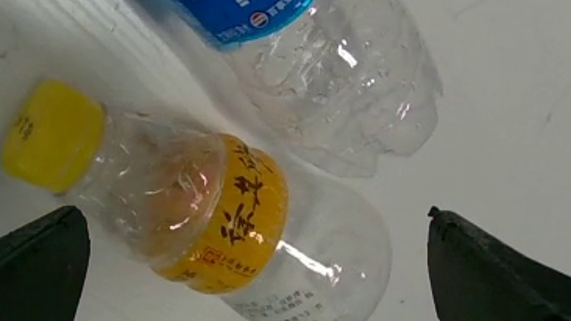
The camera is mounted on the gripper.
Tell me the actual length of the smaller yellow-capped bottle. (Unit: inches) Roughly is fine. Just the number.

6

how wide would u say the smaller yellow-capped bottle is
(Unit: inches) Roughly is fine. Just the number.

2

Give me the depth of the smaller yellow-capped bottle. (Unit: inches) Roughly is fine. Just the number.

8

